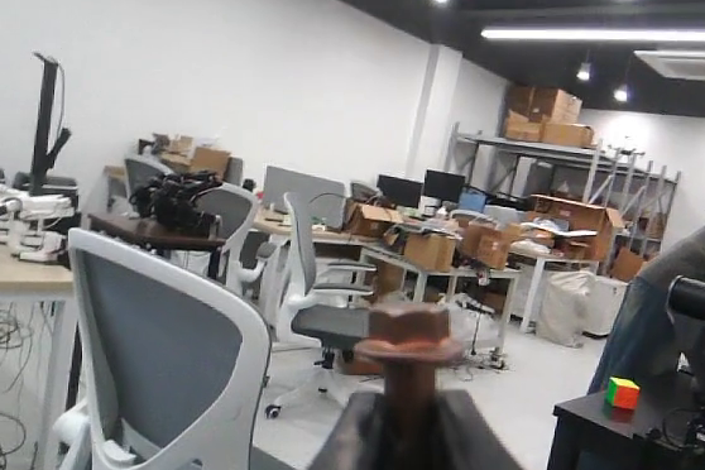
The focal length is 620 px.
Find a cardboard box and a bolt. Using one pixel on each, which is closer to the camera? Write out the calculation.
Cardboard box: pixel (431, 253), depth ~ 340.1 cm
Bolt: pixel (408, 339), depth ~ 10.8 cm
Compare the depths: 10.8 < 340.1
Closer to the camera: bolt
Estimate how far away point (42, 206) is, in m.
1.723
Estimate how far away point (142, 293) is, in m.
1.035
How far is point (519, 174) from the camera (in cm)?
677.5
